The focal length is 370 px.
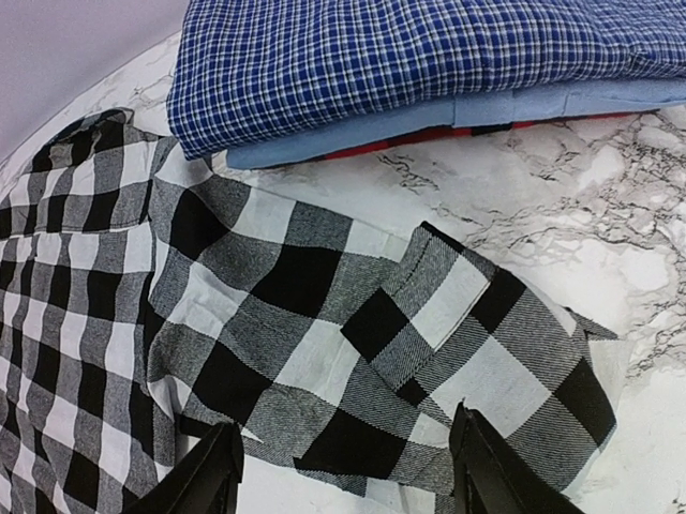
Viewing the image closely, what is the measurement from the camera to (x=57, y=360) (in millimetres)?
258

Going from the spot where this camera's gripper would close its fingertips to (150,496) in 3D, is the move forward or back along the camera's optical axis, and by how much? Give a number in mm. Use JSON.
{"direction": "back", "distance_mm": 37}

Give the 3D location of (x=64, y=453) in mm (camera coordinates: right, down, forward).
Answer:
(-226, 167, 221)

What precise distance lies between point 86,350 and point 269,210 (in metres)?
0.194

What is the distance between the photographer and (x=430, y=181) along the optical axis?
202 millimetres

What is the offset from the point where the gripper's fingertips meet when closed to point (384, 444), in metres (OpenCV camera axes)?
(0.022, 0.038, 0.064)

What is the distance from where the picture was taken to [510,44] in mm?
119

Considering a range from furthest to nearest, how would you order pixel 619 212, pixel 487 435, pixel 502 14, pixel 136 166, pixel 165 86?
pixel 165 86 → pixel 136 166 → pixel 619 212 → pixel 502 14 → pixel 487 435

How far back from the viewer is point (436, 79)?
133mm

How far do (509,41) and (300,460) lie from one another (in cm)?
21.4

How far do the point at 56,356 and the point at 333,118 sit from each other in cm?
31.2

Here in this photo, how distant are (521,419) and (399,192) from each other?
0.445 ft

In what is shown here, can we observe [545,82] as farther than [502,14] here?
Yes

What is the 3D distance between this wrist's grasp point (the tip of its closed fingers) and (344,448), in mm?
82

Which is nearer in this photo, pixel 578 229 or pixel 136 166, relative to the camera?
pixel 578 229

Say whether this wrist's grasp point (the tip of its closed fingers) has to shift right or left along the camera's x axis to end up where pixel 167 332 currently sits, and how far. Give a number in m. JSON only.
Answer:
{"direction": "left", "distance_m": 0.095}

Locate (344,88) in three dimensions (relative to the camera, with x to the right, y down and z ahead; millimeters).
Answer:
(4, -66, 138)

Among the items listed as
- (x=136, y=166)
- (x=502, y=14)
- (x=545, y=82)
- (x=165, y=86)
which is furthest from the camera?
(x=165, y=86)

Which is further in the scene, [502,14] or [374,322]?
[374,322]

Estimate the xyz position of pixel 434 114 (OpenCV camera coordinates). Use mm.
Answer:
(48, -67, 163)

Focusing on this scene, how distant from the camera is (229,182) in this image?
9.56 inches

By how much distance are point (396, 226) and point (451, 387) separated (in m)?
0.091

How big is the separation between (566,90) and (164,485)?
0.209 metres

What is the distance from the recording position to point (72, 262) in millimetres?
280

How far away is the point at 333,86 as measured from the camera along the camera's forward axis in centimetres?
13.8

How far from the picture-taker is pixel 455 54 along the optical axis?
0.125 meters

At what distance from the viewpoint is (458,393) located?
0.487ft
